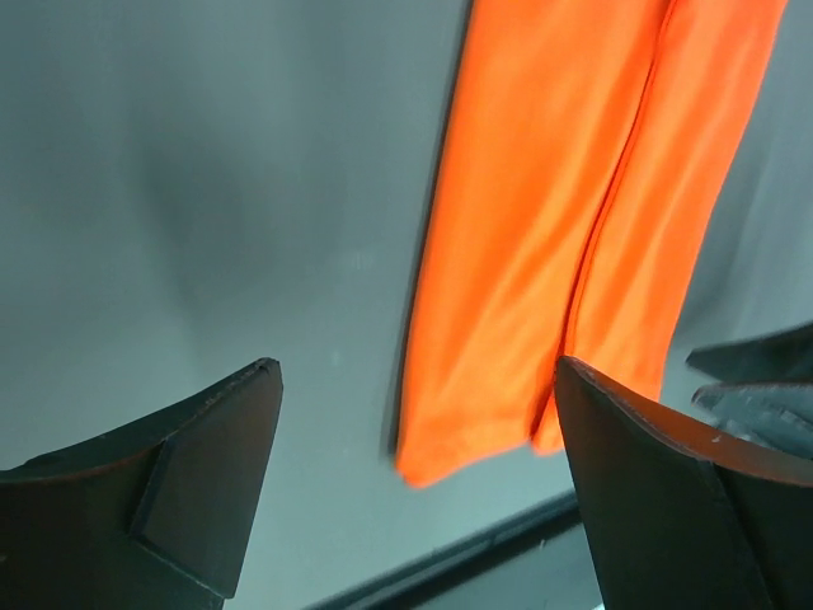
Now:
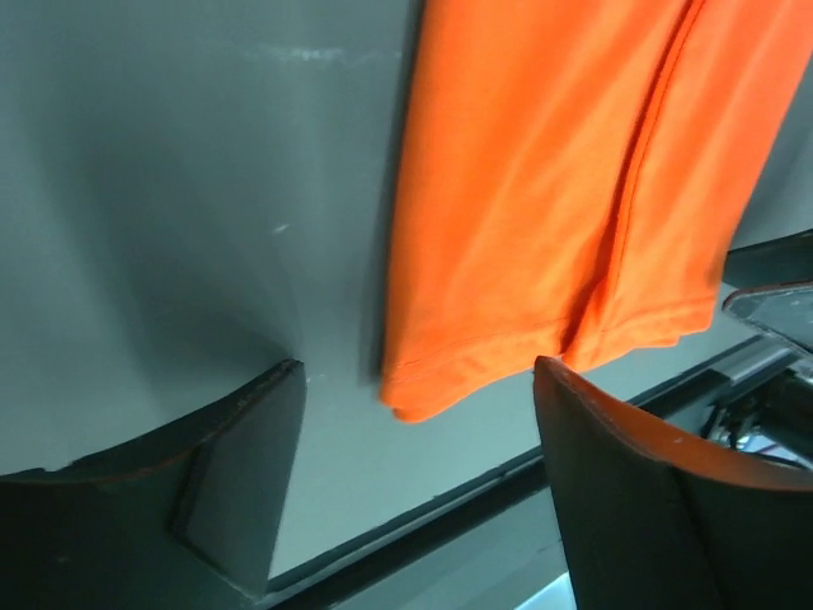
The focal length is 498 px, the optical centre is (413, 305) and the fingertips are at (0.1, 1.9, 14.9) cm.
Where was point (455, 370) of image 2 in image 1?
[451, 446]
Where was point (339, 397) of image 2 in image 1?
[362, 467]
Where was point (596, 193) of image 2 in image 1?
[549, 323]
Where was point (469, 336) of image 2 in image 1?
[463, 420]
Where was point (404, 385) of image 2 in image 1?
[413, 453]
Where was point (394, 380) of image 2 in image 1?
[406, 448]
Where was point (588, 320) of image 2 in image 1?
[548, 416]
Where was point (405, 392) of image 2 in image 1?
[414, 459]
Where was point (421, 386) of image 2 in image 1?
[426, 456]
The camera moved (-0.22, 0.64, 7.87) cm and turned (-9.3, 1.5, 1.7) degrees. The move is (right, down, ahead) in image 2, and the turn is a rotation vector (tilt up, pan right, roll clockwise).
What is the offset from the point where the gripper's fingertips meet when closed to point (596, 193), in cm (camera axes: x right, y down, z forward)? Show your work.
Match in image 1: (549, 323)
Lens distortion: small
Corrected for the turn = (549, 323) rotated by (9.3, -1.5, -1.7) degrees = (535, 238)
Shift in x = 535 − 596 = -61 px
Pixels from centre = 535 − 413 = 122 px
Depth = (focal length × move right − pixels from centre × move ahead) / shift = (498 × (-0.22) − 122 × 7.87) / (-61) = (-109.56 − 960.14) / (-61) = -1069.7 / (-61) = 17.5 cm
Right of the camera = (x − centre x) × depth / focal length = (596 − 413) × 17.5 / 498 = 6.4 cm
Down from the camera = (y − centre y) × depth / focal length = (193 − 305) × 17.5 / 498 = -3.9 cm
Offset = (right, down, depth) − fingertips = (6.4, -3.9, 17.5) − (0.1, 1.9, 14.9) = (6.3, -5.8, 2.6) cm
Would closing now pinch that exact spot? no
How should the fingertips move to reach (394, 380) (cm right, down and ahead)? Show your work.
Match in image 1: (406, 448)
Lens distortion: small, but the shift is too small to rely on once the turn is undone
Depth ≈ 16.1 cm
Right of the camera = (x − centre x) × depth / focal length = (394 − 413) × 16.1 / 498 = -0.6 cm
Down from the camera = (y − centre y) × depth / focal length = (380 − 305) × 16.1 / 498 = 2.4 cm
Offset = (right, down, depth) − fingertips = (-0.6, 2.4, 16.1) − (0.1, 1.9, 14.9) = (-0.7, 0.5, 1.2) cm
Would closing now pinch that exact spot? maybe
